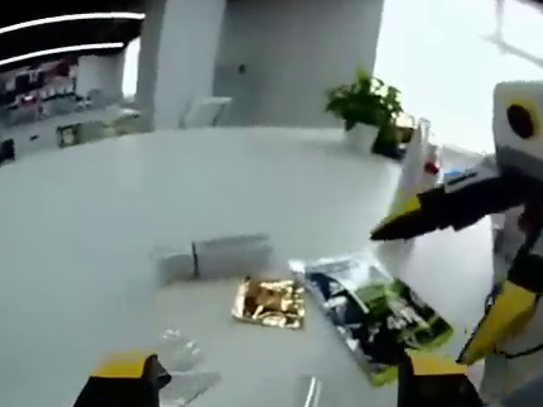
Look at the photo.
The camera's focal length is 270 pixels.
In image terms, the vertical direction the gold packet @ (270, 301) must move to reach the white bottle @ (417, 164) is up.
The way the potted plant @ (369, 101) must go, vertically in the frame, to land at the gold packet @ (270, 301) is down.
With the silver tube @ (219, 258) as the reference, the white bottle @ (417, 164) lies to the right in the picture.
